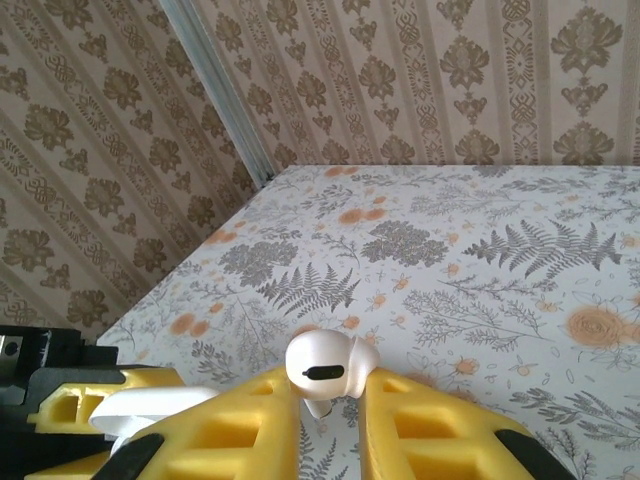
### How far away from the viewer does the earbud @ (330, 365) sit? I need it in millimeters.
81 mm

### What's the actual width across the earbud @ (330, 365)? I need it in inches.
0.7 in

